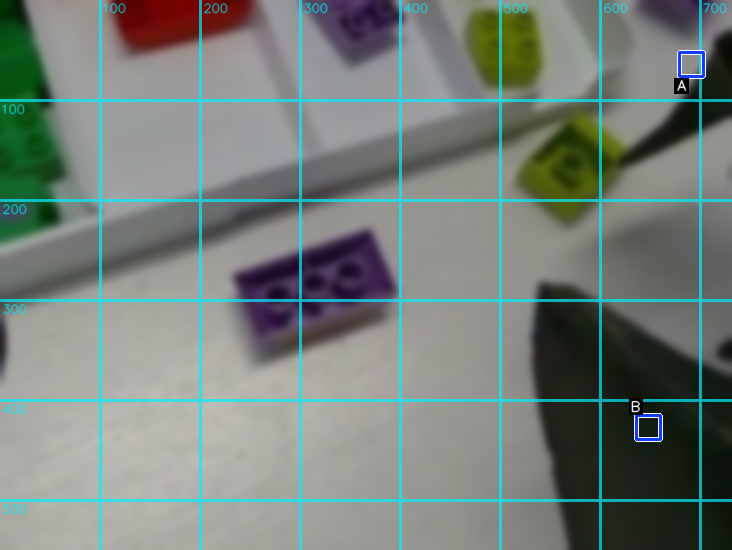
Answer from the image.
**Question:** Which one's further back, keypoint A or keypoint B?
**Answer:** keypoint A

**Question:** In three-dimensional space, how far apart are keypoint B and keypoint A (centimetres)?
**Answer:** 42.9 centimeters

